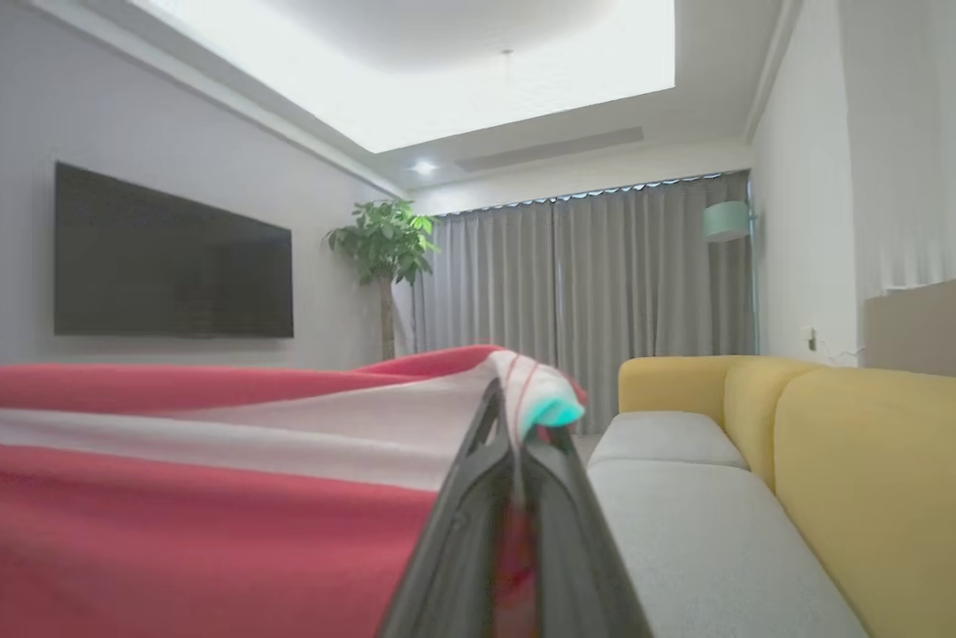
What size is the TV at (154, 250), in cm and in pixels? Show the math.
Physical size ≈ 117.2 cm
Edges: (55, 248), (290, 253)
Size in the image = √((290 − 55)² + (253 − 248)²) = 235 px
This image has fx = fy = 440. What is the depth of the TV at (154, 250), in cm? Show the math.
Distance = focal length × physical size ÷ size in the image = 440 × 117.2 ÷ 235 = 219.4 cm
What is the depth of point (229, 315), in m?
2.422
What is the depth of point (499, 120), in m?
3.096
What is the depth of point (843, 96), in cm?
149.0
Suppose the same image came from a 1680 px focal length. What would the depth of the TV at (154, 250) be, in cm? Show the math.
Distance = focal length × physical size ÷ size in the image = 1680 × 117.2 ÷ 235 = 837.9 cm
